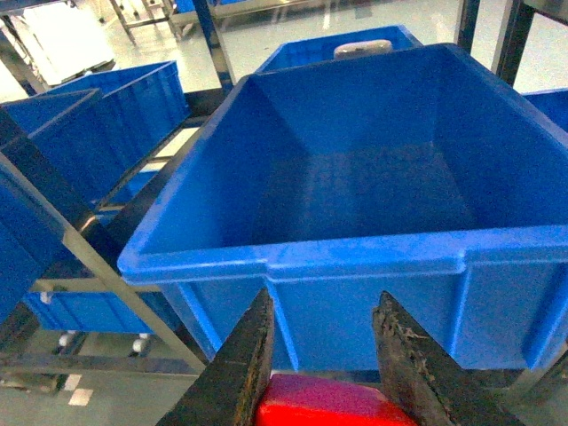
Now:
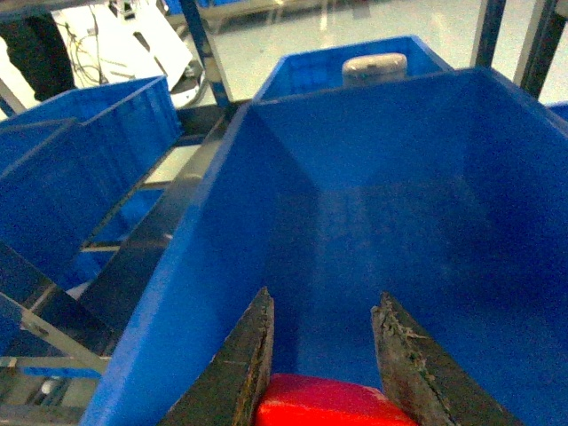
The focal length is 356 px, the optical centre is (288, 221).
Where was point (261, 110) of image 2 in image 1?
[259, 79]
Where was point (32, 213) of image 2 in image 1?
[63, 164]
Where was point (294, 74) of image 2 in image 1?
[292, 59]
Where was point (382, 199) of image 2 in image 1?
[362, 159]
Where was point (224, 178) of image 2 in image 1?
[226, 125]
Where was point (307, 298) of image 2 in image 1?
[293, 231]
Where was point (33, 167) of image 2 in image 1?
[65, 125]
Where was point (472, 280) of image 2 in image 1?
[430, 215]
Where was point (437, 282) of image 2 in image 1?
[402, 218]
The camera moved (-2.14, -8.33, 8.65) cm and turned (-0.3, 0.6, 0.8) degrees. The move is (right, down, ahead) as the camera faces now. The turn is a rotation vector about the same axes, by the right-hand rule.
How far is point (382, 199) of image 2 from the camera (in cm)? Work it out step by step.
In image 1: (362, 159)
Lens distortion: small
With the camera's turn undone = (362, 159) rotated by (0.3, -0.6, -0.8) degrees = (357, 156)
Parallax in y = 156 − 199 = -43 px
Pixels from centre = 156 − 221 = -65 px
Depth = (focal length × move down − pixels from centre × move ahead) / parallax = (356 × (-8.33) − (-65) × 8.65) / (-43) = (-2965.48 − (-562.25)) / (-43) = -2403.23 / (-43) = 55.9 cm
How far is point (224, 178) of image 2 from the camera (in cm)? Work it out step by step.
In image 1: (226, 125)
Lens distortion: small
With the camera's turn undone = (226, 125) rotated by (0.3, -0.6, -0.8) degrees = (221, 124)
Parallax in y = 124 − 178 = -54 px
Pixels from centre = 124 − 221 = -97 px
Depth = (focal length × move down − pixels from centre × move ahead) / parallax = (356 × (-8.33) − (-97) × 8.65) / (-54) = (-2965.48 − (-839.05)) / (-54) = -2126.43 / (-54) = 39.4 cm
